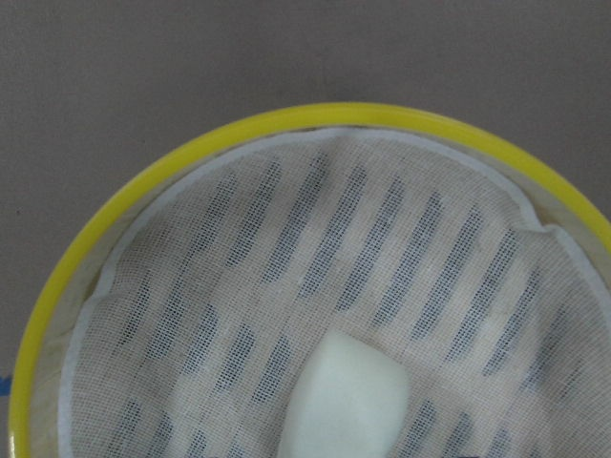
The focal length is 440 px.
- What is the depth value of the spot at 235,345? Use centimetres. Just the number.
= 20.1
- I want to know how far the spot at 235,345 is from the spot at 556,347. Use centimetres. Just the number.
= 14.1
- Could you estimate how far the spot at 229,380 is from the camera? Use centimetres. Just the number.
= 20.1
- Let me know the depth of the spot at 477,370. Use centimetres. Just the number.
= 19.8
